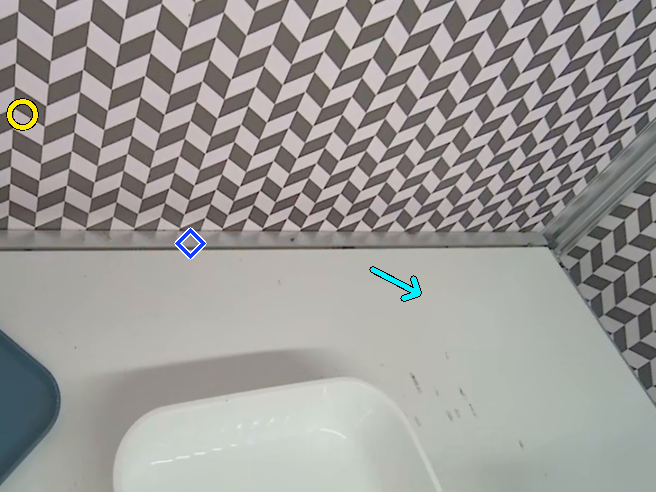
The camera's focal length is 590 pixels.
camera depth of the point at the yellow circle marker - 41.8 centimetres
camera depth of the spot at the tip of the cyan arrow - 73.3 centimetres
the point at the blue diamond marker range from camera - 61.0 centimetres
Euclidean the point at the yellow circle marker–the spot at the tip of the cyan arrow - 48.1 centimetres
